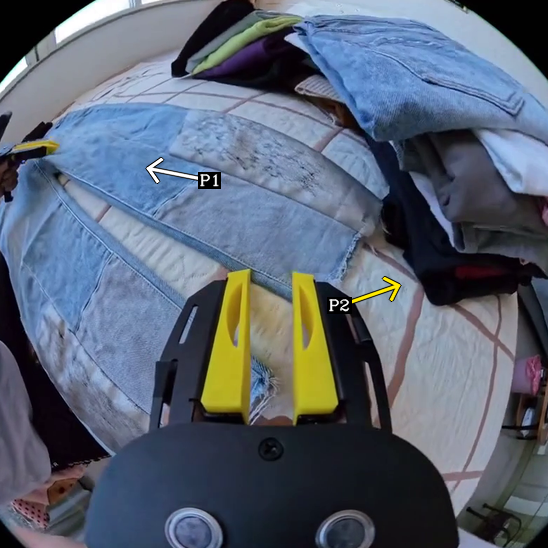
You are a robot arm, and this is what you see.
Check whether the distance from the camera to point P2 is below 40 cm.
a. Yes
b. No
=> a
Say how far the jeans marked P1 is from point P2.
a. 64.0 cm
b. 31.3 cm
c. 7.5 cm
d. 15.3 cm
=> b
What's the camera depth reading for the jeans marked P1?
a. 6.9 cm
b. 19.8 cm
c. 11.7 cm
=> b
